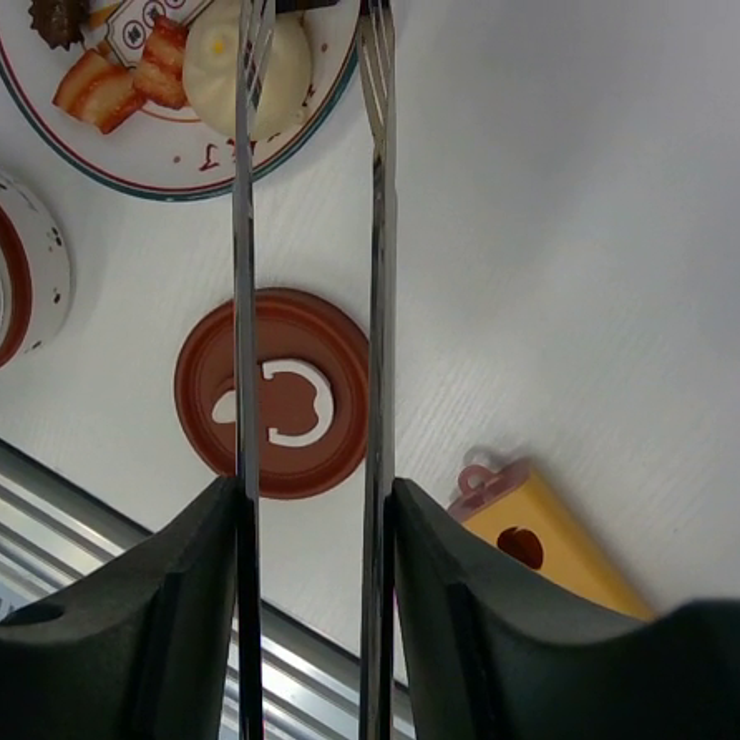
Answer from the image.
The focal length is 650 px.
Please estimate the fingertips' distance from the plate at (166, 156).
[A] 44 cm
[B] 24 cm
[B] 24 cm
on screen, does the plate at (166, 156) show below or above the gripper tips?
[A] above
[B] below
[A] above
